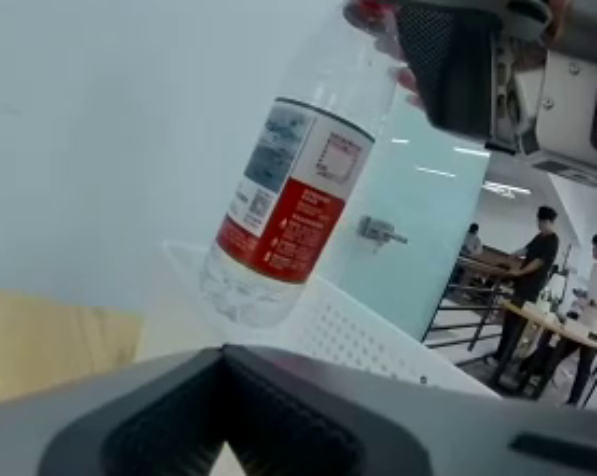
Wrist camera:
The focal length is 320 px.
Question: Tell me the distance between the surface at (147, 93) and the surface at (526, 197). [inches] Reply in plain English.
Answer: Best guess: 196.9 in.

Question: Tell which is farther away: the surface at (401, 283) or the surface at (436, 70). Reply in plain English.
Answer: I'd go with the surface at (401, 283).

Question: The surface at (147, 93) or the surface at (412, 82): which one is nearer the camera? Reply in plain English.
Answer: The surface at (412, 82) is closer to the camera.

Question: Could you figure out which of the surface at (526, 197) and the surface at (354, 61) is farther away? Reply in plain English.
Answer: I'd go with the surface at (526, 197).

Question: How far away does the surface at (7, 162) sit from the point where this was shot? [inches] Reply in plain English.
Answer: Around 21.4 in.

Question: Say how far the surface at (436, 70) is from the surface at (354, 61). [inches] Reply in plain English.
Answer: It's about 2.0 in.

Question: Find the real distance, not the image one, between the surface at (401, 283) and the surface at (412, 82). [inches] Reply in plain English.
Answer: Close to 56.9 in.

